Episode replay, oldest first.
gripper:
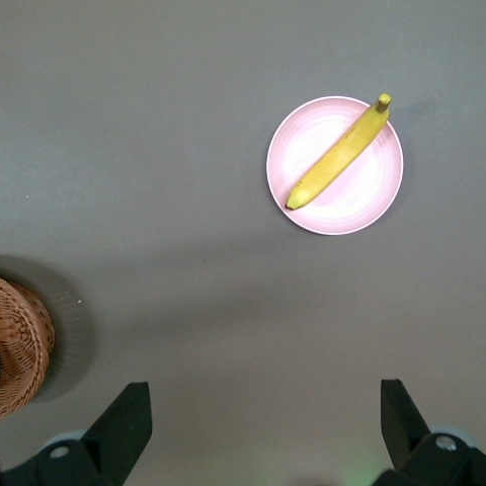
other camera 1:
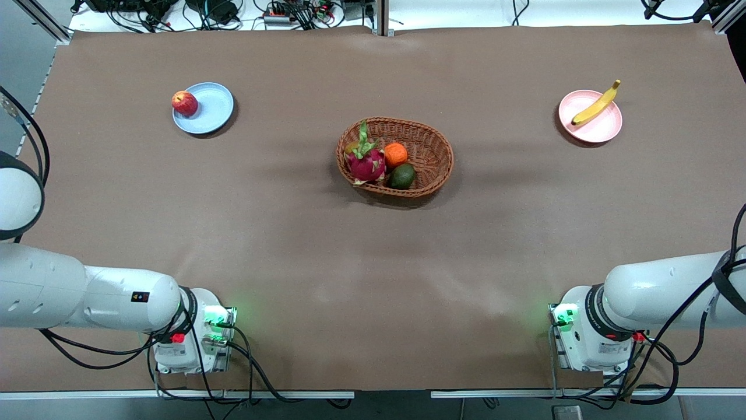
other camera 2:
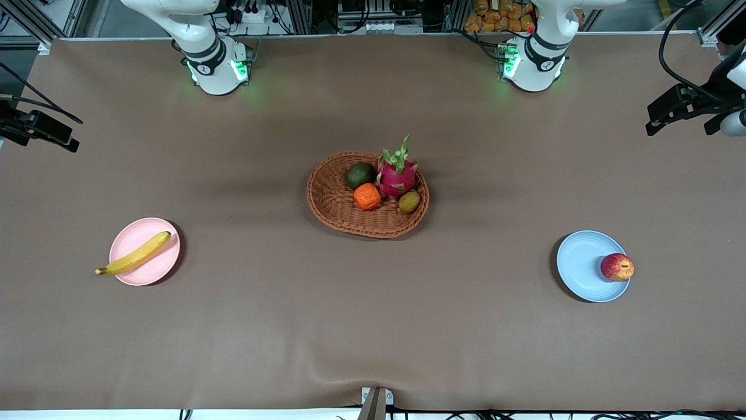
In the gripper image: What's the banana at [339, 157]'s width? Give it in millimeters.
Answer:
roughly 35 millimeters
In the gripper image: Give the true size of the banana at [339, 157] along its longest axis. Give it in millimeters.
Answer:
Maybe 190 millimeters.
